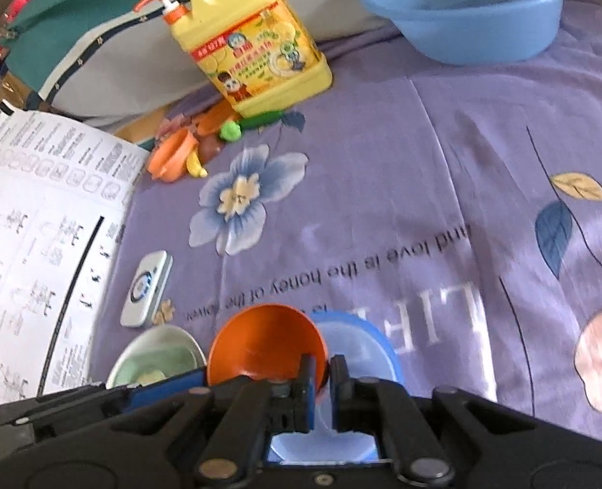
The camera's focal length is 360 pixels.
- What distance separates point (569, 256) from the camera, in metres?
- approx. 0.193 metres
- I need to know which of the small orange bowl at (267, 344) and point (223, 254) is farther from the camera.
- point (223, 254)
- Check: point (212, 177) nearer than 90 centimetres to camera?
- yes
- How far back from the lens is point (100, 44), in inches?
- approx. 20.6 inches
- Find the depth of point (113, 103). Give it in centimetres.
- approx. 61.9 centimetres
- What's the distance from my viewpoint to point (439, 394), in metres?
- approx. 0.081 metres
